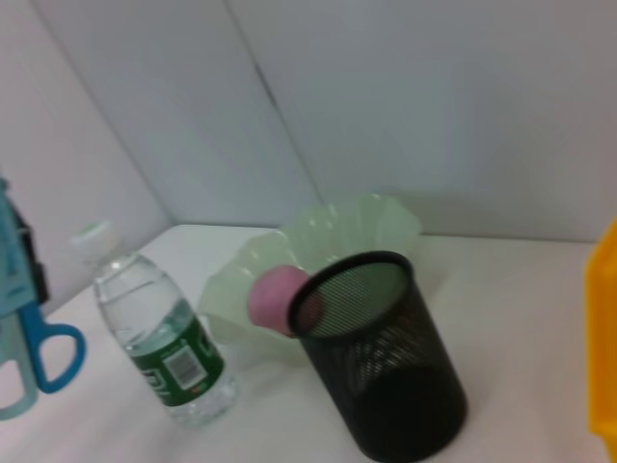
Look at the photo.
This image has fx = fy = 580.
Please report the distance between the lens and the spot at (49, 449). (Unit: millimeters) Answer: about 538 millimeters
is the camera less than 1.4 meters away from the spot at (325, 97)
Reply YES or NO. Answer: YES
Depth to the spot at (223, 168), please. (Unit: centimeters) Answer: about 76.5 centimeters
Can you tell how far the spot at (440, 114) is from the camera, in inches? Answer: about 19.0 inches
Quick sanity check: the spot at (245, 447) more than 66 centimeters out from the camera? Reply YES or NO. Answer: NO
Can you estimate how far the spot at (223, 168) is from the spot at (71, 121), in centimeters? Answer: about 27.7 centimeters
